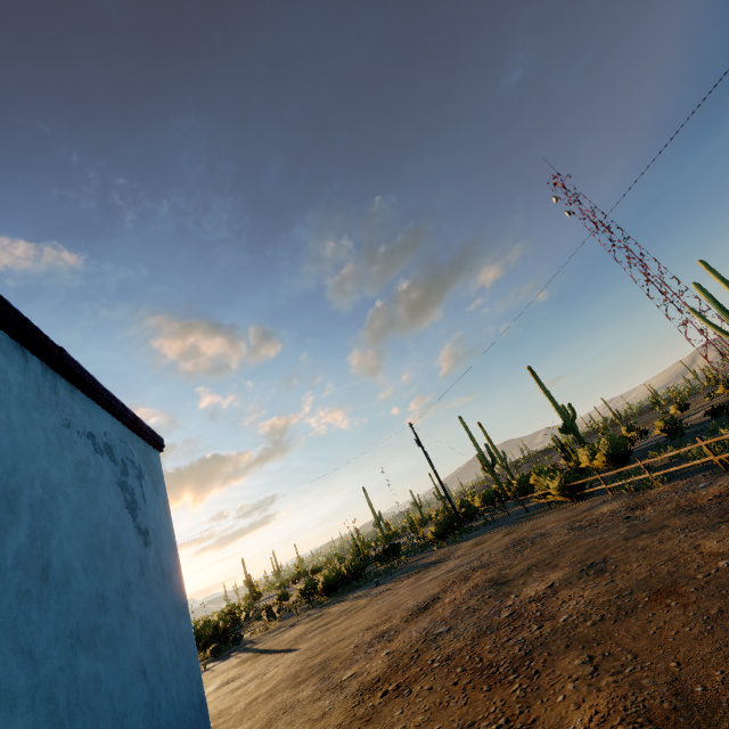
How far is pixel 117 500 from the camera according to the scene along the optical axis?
432cm

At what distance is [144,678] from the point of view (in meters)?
3.63

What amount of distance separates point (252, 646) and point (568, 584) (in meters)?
18.8

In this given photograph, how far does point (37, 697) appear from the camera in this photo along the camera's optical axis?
2.34m

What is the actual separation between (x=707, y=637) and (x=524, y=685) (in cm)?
186

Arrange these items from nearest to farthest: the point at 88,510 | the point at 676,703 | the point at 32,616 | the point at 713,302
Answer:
the point at 32,616 → the point at 676,703 → the point at 88,510 → the point at 713,302

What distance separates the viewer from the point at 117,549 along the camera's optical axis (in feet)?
12.9

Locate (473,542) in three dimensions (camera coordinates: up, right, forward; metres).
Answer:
(-9.30, 5.67, 19.02)

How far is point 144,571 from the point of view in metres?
4.39

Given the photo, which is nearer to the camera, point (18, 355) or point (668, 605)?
point (18, 355)

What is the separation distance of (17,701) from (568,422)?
33290 millimetres

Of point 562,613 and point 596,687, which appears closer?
point 596,687

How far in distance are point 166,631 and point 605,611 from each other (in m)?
5.56

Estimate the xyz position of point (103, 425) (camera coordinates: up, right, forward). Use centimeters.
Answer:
(-77, -329, 458)

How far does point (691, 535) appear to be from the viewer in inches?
235

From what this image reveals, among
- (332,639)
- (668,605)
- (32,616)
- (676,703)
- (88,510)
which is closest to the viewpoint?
(32,616)

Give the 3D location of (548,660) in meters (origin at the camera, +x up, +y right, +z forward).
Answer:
(-3.50, 2.18, 4.31)

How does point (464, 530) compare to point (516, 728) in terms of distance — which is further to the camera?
point (464, 530)

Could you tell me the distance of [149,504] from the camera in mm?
5258

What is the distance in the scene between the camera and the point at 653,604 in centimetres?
438

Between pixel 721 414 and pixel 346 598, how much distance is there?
26851 mm

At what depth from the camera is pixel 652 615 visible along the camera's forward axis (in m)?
4.18

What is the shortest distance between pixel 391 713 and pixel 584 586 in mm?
3528
